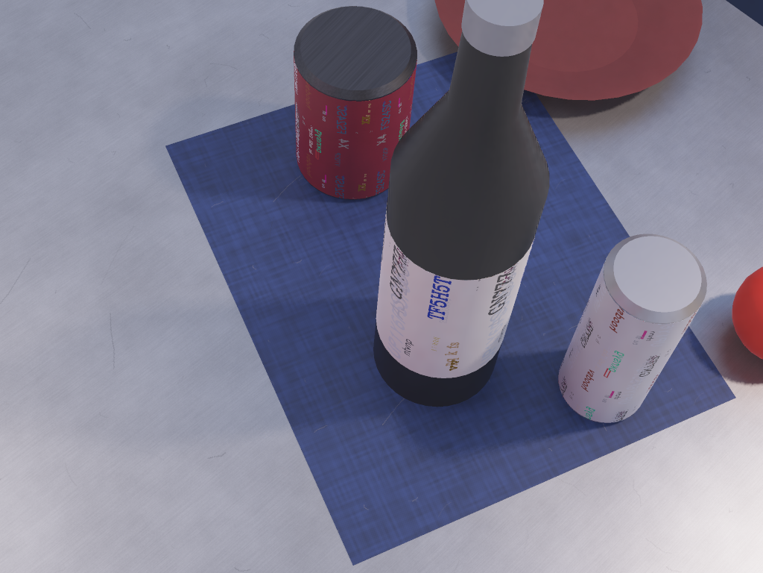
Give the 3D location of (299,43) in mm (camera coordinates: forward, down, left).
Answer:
(669, -144, 49)

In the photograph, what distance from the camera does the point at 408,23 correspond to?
2.718 ft

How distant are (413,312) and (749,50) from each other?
0.400 m

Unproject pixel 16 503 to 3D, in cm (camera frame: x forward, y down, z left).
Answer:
(63.3, 12.2, 20.5)

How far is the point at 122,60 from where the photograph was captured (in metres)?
0.797

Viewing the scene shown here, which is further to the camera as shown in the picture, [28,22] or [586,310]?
[28,22]

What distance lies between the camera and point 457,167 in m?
0.494

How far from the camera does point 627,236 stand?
0.743 meters

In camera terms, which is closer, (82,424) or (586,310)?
(586,310)

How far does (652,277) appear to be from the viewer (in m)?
0.570

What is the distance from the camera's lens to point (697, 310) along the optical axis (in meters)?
0.567

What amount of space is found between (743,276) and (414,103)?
9.92 inches

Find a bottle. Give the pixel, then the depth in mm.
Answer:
(462, 215), 507 mm

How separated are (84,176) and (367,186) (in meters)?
0.189

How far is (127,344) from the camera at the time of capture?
0.686 meters

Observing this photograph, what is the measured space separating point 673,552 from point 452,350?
0.174 metres

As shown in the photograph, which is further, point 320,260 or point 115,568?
point 320,260

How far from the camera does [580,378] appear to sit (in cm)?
64.3
